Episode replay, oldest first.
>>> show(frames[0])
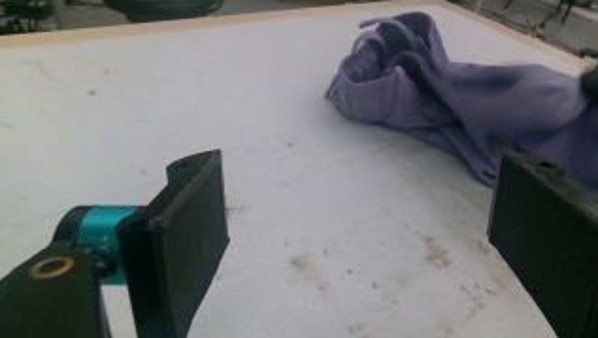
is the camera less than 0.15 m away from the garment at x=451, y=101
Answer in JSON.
{"result": false}
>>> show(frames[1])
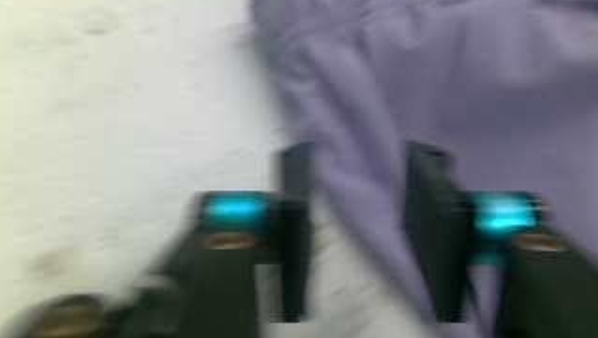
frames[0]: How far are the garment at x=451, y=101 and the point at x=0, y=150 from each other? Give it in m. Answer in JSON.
{"result_m": 0.283}
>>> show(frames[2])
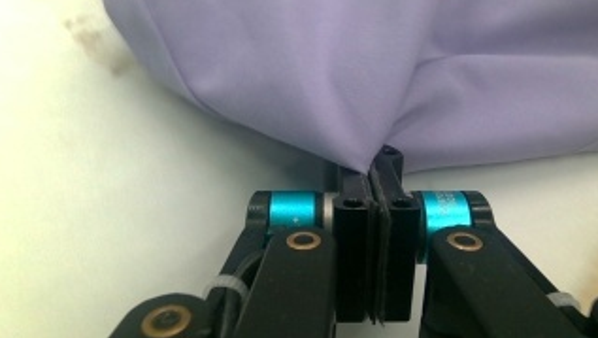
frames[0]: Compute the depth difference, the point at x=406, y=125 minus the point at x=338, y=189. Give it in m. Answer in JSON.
{"result_m": 0.056}
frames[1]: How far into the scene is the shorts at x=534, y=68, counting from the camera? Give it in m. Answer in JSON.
{"result_m": 0.174}
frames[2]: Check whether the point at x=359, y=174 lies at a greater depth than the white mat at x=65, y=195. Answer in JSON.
{"result": false}
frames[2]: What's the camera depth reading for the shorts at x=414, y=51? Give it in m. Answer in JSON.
{"result_m": 0.095}
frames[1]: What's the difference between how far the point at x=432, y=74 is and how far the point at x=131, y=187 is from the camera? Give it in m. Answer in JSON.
{"result_m": 0.034}
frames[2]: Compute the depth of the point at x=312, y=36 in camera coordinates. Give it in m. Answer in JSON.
{"result_m": 0.087}
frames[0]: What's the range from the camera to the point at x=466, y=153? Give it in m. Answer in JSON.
{"result_m": 0.285}
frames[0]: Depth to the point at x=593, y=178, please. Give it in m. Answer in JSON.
{"result_m": 0.238}
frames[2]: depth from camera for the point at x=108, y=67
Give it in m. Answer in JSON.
{"result_m": 0.134}
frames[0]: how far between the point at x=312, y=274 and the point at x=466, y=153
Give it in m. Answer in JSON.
{"result_m": 0.155}
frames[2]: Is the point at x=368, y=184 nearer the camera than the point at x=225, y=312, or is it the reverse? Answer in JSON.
{"result": "point at x=225, y=312"}
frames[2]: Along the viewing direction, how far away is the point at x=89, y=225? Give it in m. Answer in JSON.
{"result_m": 0.110}
